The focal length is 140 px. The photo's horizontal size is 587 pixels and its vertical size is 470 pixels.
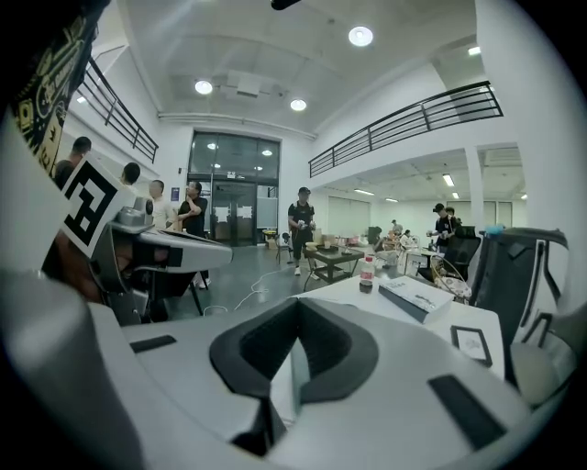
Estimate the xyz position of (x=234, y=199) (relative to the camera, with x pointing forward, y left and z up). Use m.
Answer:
(5.073, 2.469, 1.319)

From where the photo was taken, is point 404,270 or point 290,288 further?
point 404,270

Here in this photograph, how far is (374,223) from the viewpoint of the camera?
6.394 meters

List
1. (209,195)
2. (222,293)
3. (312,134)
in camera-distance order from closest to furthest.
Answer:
(222,293) < (209,195) < (312,134)

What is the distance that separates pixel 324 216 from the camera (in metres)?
6.288

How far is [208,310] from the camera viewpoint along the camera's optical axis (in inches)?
55.41

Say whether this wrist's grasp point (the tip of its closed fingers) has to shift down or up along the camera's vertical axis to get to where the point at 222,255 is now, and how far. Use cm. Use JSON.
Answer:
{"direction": "up", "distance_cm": 2.7}

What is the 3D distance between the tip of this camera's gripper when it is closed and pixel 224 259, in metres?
0.093

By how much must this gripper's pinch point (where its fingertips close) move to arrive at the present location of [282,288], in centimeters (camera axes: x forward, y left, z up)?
(200.9, 24.1, -82.5)

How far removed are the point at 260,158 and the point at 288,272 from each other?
488.1 cm

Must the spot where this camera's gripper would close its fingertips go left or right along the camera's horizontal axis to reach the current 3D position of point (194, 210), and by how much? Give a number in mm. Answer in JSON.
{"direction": "left", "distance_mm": 1413}

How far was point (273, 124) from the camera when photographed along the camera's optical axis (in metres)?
4.764

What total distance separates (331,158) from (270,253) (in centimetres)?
391.1

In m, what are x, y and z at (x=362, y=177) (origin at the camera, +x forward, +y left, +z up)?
(3.840, -1.975, 1.696)

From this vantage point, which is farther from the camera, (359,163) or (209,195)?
(209,195)

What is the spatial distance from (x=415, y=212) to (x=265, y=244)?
20.573 feet

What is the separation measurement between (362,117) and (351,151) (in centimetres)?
109.6

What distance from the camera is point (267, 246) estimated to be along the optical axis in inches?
209.40

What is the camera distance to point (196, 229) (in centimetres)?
175.4

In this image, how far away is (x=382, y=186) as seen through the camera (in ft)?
14.313

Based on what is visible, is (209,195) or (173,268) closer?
(173,268)

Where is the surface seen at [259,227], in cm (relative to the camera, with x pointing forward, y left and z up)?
(554.0, 156.9, 25.5)

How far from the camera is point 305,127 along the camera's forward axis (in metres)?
5.052

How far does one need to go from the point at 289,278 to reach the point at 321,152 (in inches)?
194.05

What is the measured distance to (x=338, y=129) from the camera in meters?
4.111

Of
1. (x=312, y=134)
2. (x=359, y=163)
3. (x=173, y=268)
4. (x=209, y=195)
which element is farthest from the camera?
(x=312, y=134)

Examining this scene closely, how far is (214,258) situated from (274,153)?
6.486m
